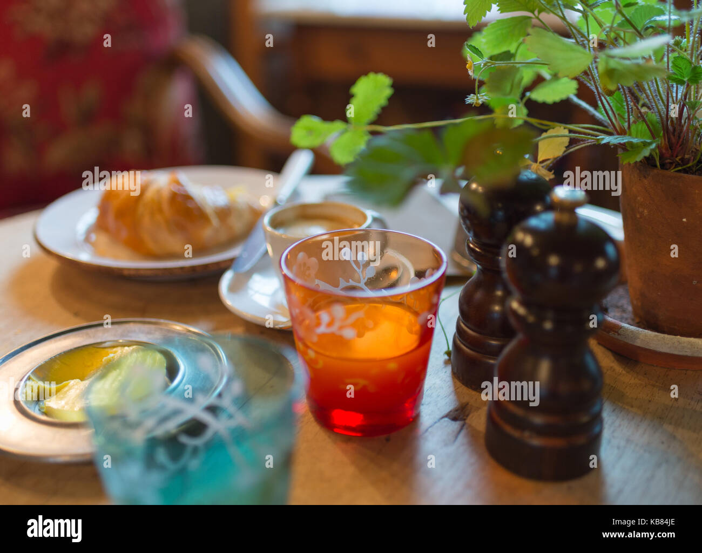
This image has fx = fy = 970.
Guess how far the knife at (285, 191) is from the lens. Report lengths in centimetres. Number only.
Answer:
72.8
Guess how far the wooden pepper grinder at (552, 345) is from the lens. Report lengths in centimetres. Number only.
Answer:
46.3
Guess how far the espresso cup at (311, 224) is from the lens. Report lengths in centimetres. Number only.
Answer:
61.2
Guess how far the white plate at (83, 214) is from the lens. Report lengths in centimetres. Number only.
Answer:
74.4
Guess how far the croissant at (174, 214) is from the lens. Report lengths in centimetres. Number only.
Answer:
70.0
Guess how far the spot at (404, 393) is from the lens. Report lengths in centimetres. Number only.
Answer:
50.4
